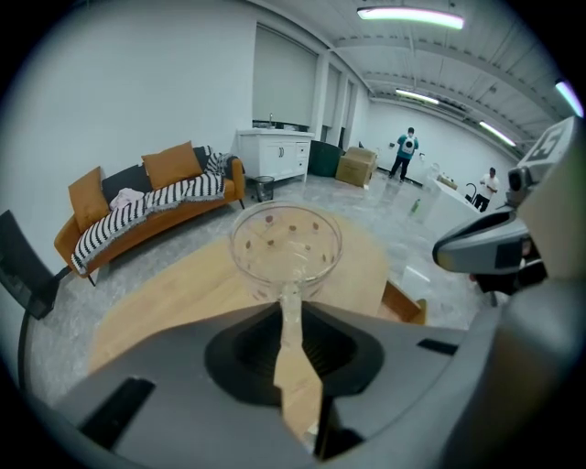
(1) Depth estimate for the spot at pixel (298, 184), please.
Solution: approx. 7.2 feet
(2) For this photo, is the spot at pixel (399, 271) or the spot at pixel (383, 188) closer to the camera?
Solution: the spot at pixel (399, 271)
(3) The spot at pixel (298, 184) and the spot at pixel (310, 128): distance?
Solution: approx. 5.2 feet
(4) Guess how far the spot at pixel (310, 128) is from the lens.
Solution: approx. 8.5 feet
(5) Which one is closer up, the spot at pixel (177, 277) or the spot at pixel (276, 125)?
Solution: the spot at pixel (177, 277)
(6) distance from camera to the spot at pixel (371, 136)?
Solution: approx. 13.6 feet
(7) The spot at pixel (399, 271) from the spot at pixel (371, 136), distance?
Solution: approx. 18.2 feet
(8) Distance of the spot at pixel (383, 188) relative to the spot at pixel (177, 277)?
Solution: approx. 11.3 feet
